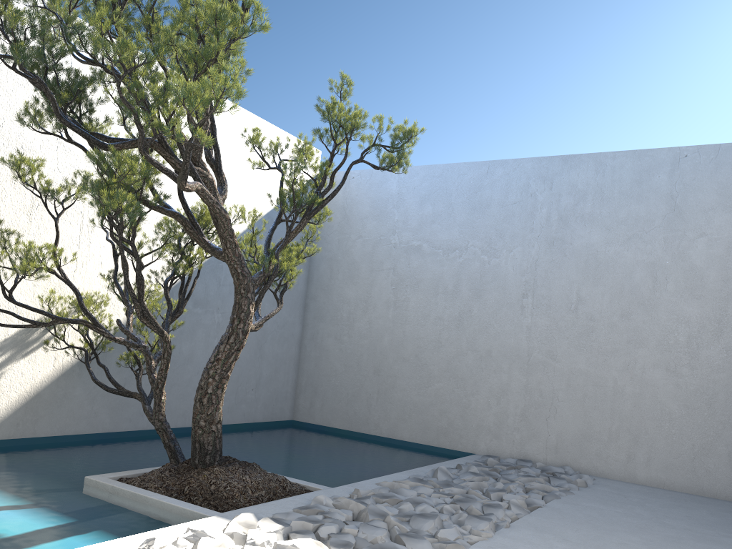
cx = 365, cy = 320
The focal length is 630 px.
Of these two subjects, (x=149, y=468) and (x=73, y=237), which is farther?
(x=73, y=237)

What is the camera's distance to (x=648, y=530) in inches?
141

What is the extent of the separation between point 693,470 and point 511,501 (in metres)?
2.04

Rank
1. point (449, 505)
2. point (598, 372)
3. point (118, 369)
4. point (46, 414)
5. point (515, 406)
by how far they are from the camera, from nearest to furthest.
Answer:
1. point (449, 505)
2. point (46, 414)
3. point (118, 369)
4. point (598, 372)
5. point (515, 406)

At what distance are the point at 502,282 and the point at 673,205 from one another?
1536mm

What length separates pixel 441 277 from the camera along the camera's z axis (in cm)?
615

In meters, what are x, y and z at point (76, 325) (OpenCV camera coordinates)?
(-2.14, 0.04, 4.66)

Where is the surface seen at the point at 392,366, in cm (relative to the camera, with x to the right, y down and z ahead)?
(27, 46, 634)

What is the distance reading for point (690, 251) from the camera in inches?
198

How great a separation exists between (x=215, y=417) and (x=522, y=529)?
5.78 ft

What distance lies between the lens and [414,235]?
635 cm

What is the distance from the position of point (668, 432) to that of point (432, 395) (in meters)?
2.06

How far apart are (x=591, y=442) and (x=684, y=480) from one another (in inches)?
28.9

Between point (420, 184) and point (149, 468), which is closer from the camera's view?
point (149, 468)

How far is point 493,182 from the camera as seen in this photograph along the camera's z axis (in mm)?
5958

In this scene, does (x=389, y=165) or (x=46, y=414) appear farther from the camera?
(x=46, y=414)

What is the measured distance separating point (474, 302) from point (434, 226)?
88cm

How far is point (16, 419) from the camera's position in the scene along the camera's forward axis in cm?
432

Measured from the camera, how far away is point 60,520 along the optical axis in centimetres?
284

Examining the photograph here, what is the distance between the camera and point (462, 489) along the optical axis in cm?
400

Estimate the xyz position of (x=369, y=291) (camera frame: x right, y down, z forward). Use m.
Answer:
(0.04, -0.30, 6.56)

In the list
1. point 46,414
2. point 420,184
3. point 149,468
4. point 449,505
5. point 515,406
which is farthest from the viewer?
point 420,184

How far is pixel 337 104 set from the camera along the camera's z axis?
3672 millimetres
